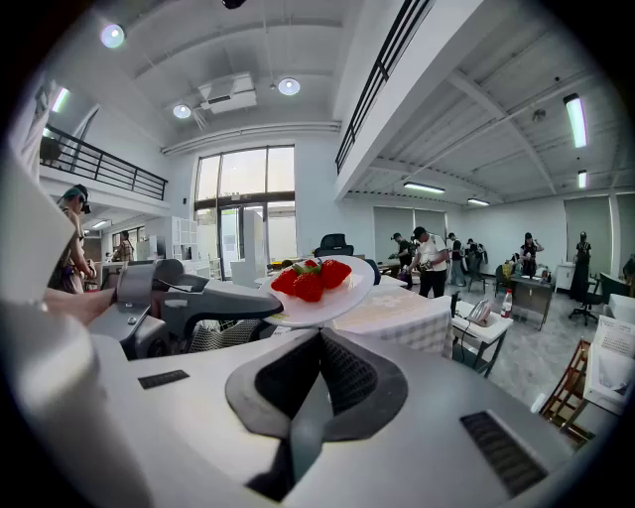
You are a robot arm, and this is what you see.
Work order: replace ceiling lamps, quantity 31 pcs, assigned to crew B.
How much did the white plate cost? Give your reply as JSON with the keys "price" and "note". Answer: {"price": null, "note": "The photo can't show what the plate cost."}
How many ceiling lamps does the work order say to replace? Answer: 31 pcs
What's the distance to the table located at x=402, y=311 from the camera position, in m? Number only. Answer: 0.71
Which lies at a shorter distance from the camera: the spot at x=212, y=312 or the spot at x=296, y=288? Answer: spot at x=212, y=312
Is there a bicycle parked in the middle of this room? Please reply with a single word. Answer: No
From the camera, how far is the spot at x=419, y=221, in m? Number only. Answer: 4.67
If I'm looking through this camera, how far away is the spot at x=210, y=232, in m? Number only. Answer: 4.18
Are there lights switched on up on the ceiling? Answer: Yes, several are on.
